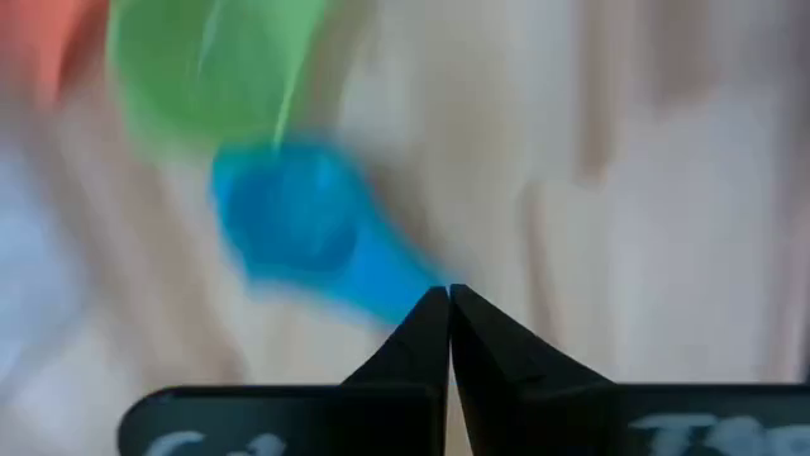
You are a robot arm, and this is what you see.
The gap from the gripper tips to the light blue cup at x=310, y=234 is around 102 millimetres.
